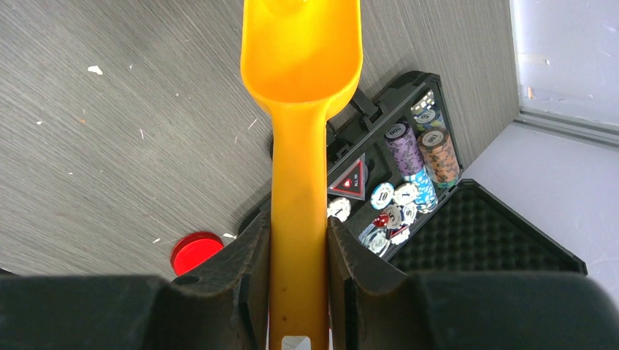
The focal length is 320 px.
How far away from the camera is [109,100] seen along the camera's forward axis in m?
0.280

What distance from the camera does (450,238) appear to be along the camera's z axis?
0.511m

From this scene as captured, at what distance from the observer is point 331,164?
378 mm

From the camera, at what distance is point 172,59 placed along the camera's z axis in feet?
0.960

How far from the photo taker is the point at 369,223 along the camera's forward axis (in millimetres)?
450

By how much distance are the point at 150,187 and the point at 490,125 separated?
604 mm

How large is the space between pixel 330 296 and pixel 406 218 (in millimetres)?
393

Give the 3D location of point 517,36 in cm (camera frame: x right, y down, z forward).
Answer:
(37.0, -24.8, 54.4)

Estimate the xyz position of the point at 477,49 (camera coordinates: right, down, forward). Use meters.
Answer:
(0.276, -0.207, 0.502)

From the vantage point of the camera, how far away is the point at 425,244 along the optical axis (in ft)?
1.686

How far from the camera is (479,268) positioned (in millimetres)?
484

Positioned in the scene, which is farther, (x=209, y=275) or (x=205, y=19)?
(x=205, y=19)

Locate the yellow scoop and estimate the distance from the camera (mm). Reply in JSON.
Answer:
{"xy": [301, 73], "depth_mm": 129}

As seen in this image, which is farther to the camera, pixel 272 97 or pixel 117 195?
pixel 117 195

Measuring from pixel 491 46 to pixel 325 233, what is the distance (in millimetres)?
552

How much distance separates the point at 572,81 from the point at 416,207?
374mm

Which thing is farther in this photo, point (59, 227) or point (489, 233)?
point (489, 233)

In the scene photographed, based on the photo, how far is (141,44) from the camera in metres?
0.276
